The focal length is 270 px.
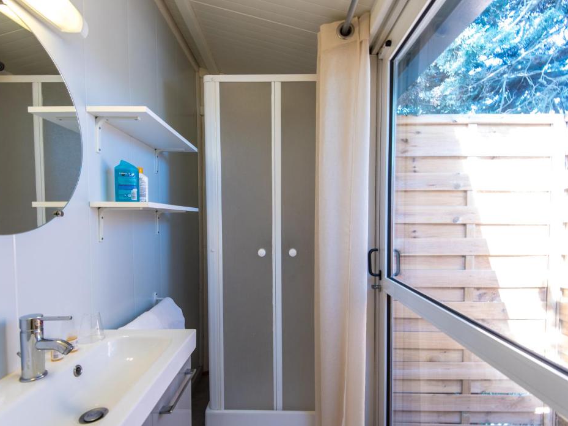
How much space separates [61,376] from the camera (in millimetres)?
762

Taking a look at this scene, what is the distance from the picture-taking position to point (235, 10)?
1.66 metres

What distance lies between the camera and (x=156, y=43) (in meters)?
1.65

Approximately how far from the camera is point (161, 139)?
147 cm

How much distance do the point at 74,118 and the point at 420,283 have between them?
1.57 metres

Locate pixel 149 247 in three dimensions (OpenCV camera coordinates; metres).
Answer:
(-0.79, 0.20, 1.56)

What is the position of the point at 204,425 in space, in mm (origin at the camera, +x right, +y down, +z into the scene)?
(-541, 1439, 1811)

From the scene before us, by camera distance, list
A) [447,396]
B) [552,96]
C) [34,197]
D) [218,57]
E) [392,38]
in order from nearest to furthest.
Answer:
[552,96]
[34,197]
[447,396]
[392,38]
[218,57]

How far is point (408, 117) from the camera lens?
4.55 ft

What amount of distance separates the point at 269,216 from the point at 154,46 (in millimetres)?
1248

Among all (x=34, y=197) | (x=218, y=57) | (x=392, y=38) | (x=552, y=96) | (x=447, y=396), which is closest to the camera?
(x=552, y=96)

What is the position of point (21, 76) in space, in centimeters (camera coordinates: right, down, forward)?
(-78, -40, 77)

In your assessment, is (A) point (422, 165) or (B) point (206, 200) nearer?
(A) point (422, 165)

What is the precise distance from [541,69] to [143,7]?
1.81m

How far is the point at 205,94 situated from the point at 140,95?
1.22 ft

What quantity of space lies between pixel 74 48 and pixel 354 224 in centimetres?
142

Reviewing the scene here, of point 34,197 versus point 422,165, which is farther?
point 422,165

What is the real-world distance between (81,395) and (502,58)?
1.62m

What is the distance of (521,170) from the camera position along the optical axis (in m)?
0.75

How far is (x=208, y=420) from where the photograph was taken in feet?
5.60

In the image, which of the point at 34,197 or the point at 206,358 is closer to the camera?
the point at 34,197

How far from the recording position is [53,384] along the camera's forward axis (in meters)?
0.73

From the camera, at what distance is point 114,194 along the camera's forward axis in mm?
1198
